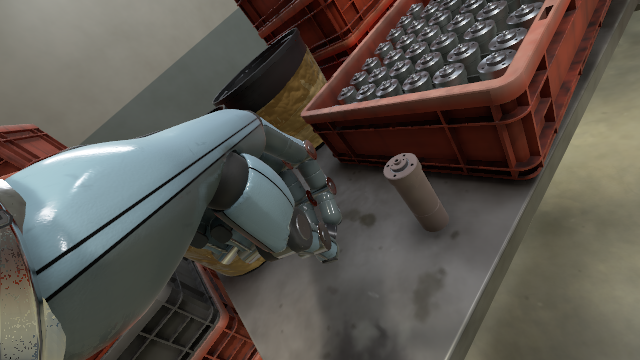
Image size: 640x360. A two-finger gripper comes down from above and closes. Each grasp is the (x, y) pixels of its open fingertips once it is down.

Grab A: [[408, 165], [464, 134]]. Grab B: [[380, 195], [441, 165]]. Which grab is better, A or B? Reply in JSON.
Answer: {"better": "B", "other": "finger_hits_object"}

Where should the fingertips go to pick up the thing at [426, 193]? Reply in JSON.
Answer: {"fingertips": [[385, 195], [436, 166]]}

